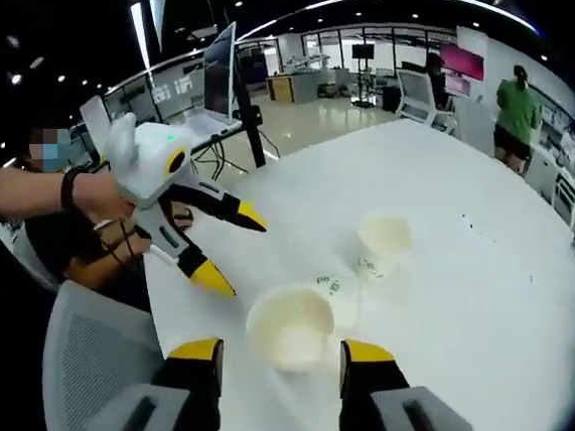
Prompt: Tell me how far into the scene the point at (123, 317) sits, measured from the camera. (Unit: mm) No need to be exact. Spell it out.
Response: two hundred thirty-nine millimetres

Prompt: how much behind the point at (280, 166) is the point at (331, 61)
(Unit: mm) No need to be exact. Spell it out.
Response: three thousand five hundred forty-seven millimetres

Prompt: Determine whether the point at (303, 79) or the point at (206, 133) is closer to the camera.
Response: the point at (206, 133)

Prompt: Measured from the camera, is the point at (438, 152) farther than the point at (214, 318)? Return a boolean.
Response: true

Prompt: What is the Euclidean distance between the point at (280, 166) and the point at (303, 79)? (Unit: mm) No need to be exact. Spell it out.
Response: four thousand two hundred three millimetres

